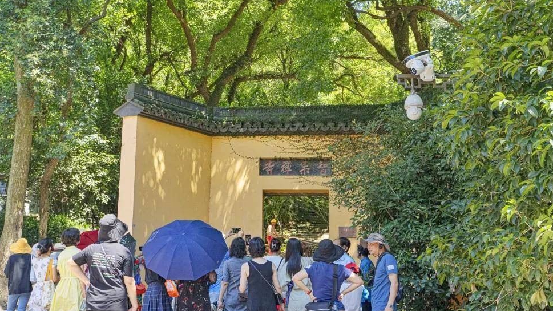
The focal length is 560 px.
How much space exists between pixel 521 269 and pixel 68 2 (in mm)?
10127

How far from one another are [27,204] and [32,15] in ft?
40.1

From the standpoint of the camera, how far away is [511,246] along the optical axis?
3867mm

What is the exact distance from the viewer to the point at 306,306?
16.7 feet

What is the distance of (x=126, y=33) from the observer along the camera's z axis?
15976mm

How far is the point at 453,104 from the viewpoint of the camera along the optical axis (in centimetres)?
453

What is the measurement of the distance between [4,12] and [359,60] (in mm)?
9834

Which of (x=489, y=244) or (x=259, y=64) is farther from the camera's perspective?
(x=259, y=64)

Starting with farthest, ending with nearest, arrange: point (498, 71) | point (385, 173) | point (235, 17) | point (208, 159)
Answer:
point (235, 17), point (208, 159), point (385, 173), point (498, 71)

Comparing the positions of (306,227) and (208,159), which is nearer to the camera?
(208,159)

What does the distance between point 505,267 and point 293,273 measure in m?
2.42

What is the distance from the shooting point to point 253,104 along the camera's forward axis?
17.9 meters

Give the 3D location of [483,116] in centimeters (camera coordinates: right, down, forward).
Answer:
(158, -30, 425)

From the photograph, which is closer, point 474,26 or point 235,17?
point 474,26

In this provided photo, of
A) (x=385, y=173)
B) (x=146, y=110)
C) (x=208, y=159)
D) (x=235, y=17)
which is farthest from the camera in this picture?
(x=235, y=17)

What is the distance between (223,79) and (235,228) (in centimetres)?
621

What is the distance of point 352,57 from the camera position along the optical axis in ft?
52.9

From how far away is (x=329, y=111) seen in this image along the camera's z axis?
12.3 metres

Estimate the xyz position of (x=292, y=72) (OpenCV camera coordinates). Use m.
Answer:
(0.48, -2.50, 16.80)

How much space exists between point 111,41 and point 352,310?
8.96 meters

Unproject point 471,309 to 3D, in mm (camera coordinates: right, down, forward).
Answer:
(1627, 1280, 4640)

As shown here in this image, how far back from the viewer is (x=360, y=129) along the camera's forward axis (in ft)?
27.5

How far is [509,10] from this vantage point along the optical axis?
167 inches
